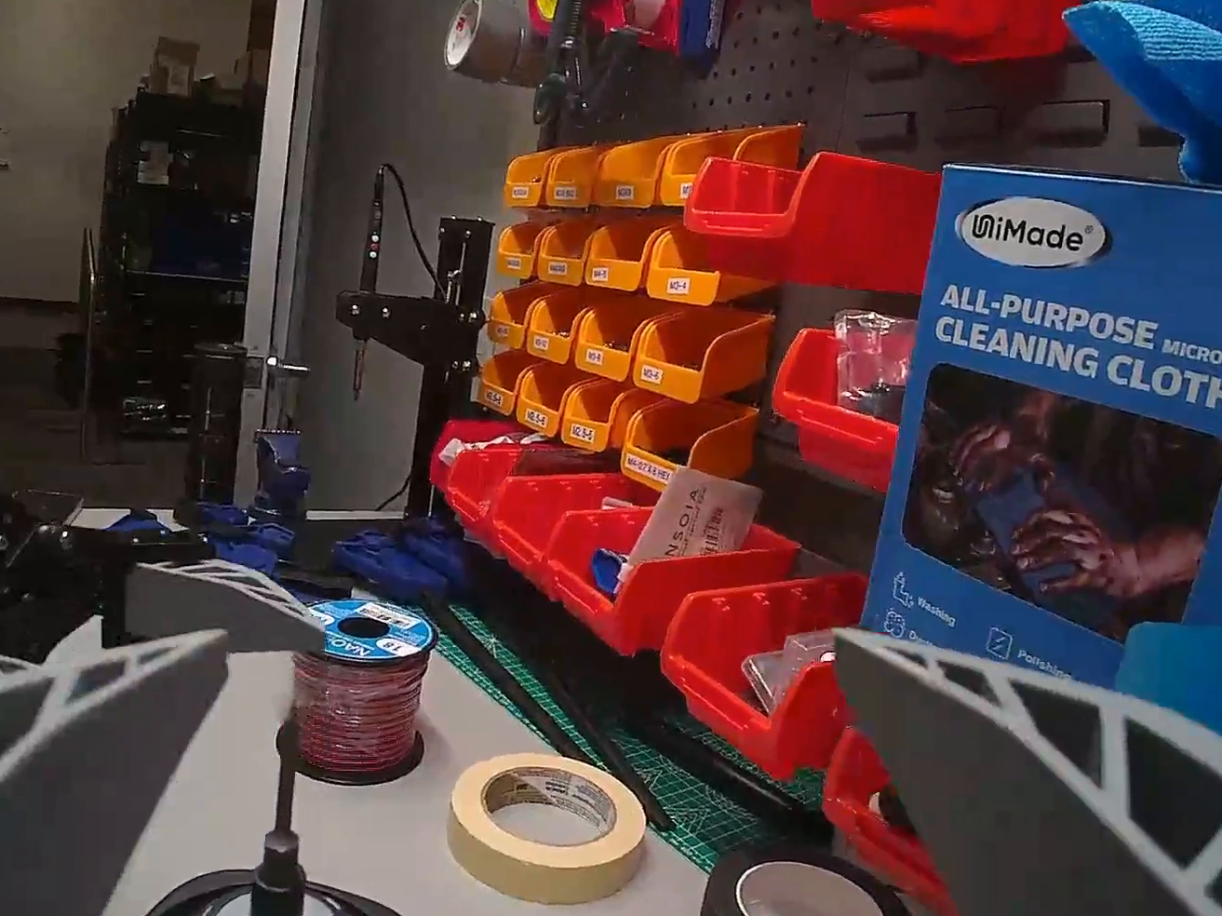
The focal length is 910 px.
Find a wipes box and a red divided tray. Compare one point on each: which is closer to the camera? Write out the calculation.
Wipes box: at (1181, 405), depth ≈ 26.0 cm
Red divided tray: at (841, 219), depth ≈ 51.0 cm
Comparison: 26.0 < 51.0
Closer: wipes box
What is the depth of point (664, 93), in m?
0.882
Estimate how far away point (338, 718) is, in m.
0.556
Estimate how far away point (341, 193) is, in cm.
197.2
